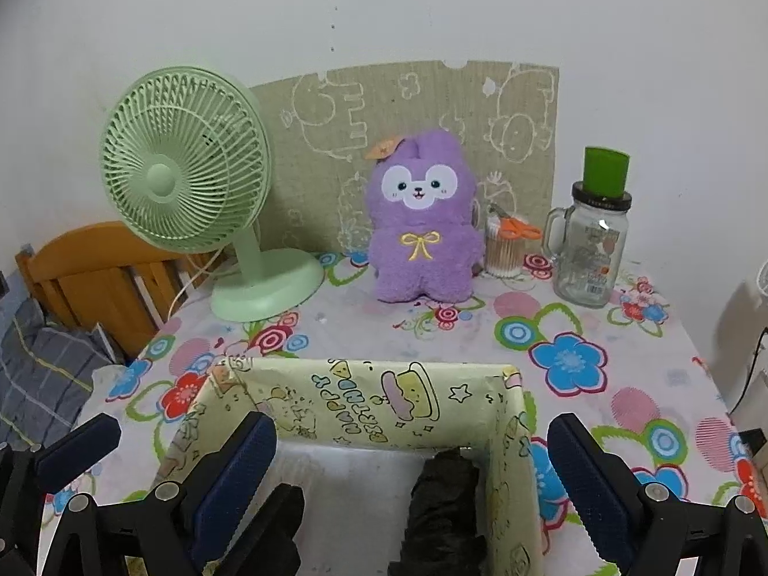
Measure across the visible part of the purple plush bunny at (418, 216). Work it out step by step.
True size ≈ 12.0 cm
Edges: (372, 218), (470, 214)
Apparent size = √((470 - 372)² + (218 - 214)²) = 98 px
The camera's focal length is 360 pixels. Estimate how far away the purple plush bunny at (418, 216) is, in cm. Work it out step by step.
Distance from the camera = focal length · true size / apparent size = 360 · 12.0 / 98 = 44.1 cm
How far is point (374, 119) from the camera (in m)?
0.439
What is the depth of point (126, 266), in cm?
61.8
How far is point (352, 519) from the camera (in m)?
0.219
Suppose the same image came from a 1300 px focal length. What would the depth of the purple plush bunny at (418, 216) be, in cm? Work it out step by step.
Distance from the camera = focal length · true size / apparent size = 1300 · 12.0 / 98 = 159.2 cm
